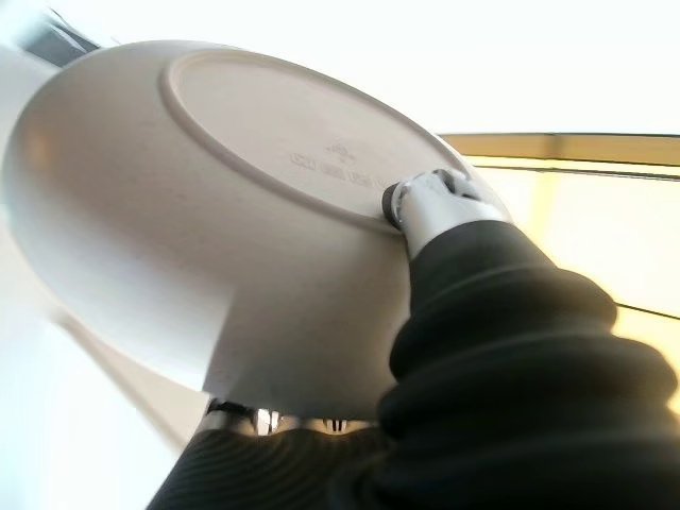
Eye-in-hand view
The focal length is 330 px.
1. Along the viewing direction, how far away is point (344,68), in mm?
Point (344,68) appears at a camera distance of 560 mm.
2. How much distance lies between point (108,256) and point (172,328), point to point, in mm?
Straight-line distance, point (108,256) to point (172,328): 23 mm.
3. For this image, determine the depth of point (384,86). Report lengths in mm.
From the viewpoint of this photo, point (384,86) is 590 mm away.
